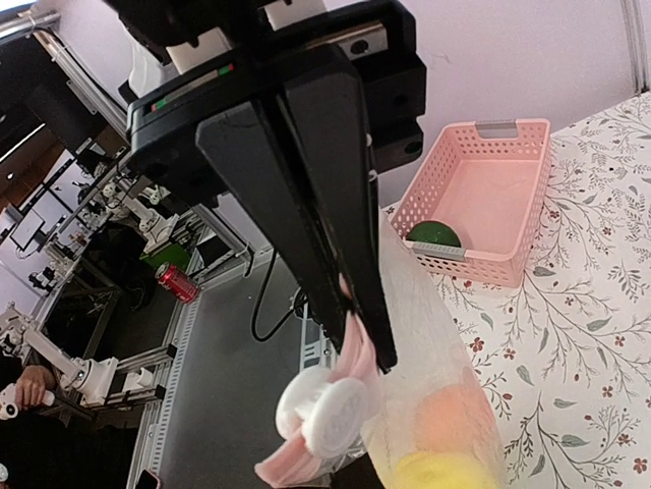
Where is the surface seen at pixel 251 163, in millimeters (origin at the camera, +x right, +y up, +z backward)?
(-19, 20, -84)

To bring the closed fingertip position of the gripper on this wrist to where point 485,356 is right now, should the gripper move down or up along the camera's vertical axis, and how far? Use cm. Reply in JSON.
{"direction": "down", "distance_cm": 8.8}

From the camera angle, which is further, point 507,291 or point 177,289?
point 177,289

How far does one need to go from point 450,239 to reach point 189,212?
112.5 cm

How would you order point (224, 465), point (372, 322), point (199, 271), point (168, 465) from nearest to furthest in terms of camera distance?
point (372, 322) < point (224, 465) < point (168, 465) < point (199, 271)

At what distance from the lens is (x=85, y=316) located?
317.5 centimetres

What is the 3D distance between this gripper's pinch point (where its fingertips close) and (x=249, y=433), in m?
0.49

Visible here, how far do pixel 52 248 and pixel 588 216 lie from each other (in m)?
3.86

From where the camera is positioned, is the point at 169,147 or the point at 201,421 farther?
the point at 201,421

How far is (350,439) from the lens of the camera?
0.216 feet

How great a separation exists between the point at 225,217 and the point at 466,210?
520 mm

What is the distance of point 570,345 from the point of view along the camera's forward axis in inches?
12.83

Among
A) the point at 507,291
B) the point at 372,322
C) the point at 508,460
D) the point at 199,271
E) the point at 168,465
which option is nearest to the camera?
the point at 372,322

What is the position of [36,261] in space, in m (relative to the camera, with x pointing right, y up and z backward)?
(-2.939, -0.185, -2.646)

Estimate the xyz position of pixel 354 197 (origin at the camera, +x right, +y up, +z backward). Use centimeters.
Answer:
(0.7, 1.1, -8.2)

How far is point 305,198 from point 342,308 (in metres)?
0.03

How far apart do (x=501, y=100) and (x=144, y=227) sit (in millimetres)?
1281

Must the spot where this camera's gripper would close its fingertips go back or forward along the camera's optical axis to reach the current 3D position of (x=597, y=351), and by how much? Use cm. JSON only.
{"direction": "forward", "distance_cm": 20.5}

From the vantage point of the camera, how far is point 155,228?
1.27 metres

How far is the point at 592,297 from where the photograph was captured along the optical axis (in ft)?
1.12

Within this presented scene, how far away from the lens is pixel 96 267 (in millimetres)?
3123

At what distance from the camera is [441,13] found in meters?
0.48

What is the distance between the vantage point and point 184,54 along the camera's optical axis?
0.09m

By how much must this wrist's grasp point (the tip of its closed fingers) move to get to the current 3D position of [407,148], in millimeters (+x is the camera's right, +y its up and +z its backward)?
(30, 90, -38)

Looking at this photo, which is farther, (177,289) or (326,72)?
(177,289)

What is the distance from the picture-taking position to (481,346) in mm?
395

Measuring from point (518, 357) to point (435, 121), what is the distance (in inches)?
17.80
